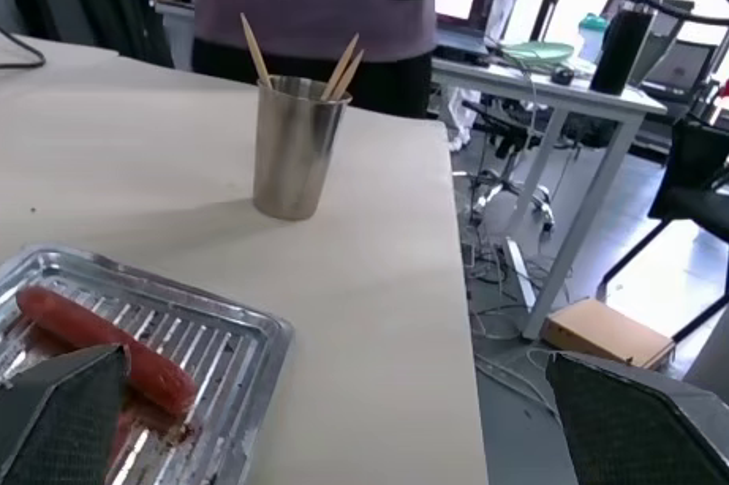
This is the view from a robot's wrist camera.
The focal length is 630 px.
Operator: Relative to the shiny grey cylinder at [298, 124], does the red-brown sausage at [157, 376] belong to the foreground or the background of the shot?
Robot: the foreground
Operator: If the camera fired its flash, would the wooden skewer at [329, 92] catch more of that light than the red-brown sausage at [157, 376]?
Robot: no
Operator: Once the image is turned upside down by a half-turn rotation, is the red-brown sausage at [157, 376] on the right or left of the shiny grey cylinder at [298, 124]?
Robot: right
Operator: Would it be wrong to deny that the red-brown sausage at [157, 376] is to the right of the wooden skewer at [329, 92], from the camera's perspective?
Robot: no
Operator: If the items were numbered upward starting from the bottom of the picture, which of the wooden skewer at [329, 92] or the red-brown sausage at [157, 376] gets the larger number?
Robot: the wooden skewer
